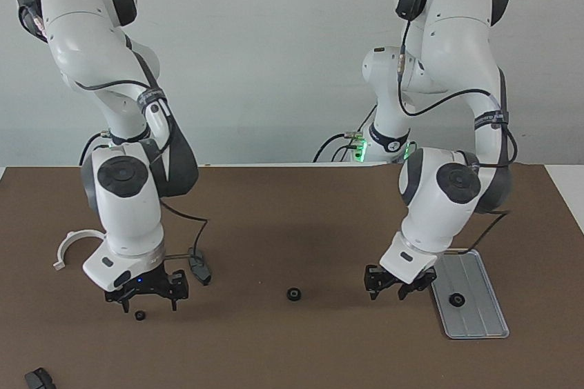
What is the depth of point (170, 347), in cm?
91.1
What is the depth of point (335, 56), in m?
1.658
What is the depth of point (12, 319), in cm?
94.5
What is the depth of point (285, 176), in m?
1.219
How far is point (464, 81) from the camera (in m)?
0.733
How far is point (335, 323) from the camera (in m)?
0.952
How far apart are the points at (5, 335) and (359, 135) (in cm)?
116.8
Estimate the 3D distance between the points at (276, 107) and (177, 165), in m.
1.278
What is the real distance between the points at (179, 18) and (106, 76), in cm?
97.5
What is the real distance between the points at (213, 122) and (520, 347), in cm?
146.6
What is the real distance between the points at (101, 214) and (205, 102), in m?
1.323
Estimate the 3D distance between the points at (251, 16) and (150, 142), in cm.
108.5
